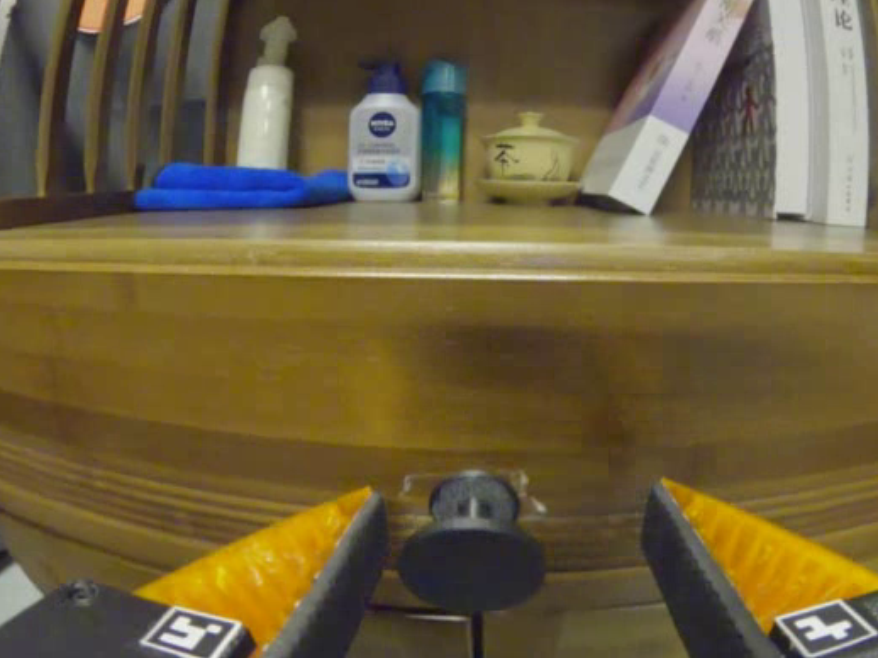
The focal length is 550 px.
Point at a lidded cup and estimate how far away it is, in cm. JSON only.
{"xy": [527, 155], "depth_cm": 41.1}
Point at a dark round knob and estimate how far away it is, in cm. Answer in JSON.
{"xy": [472, 543], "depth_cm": 11.7}
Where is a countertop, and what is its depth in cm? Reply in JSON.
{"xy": [466, 239], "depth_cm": 15.6}
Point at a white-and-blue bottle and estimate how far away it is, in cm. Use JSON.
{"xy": [382, 141], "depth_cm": 43.9}
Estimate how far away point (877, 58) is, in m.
0.284
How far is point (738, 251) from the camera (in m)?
0.153
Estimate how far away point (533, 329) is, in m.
0.145
